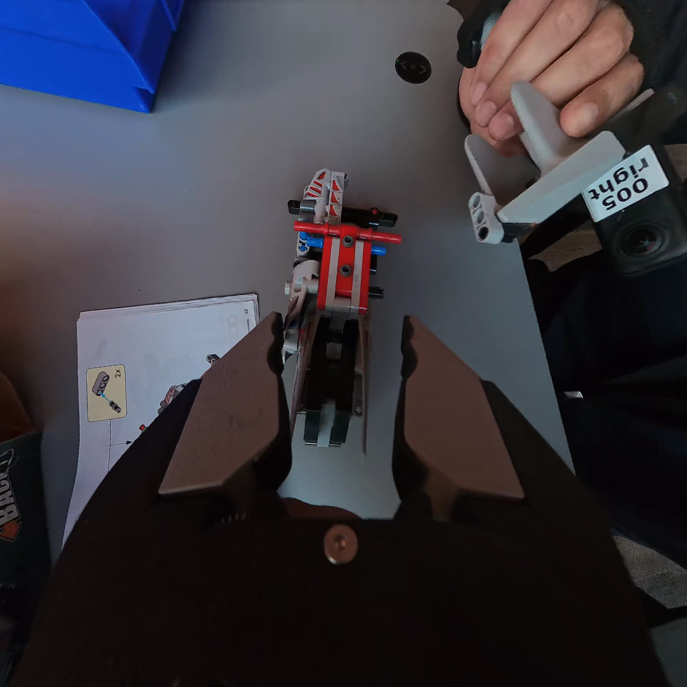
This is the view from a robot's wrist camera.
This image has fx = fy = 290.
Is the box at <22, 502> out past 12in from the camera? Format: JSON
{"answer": false}
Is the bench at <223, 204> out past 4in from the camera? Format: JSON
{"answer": true}
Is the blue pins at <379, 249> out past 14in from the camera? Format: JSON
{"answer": false}
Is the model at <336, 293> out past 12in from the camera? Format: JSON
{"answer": false}
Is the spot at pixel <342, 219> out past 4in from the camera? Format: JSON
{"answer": true}
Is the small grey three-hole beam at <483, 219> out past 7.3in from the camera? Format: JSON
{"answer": false}
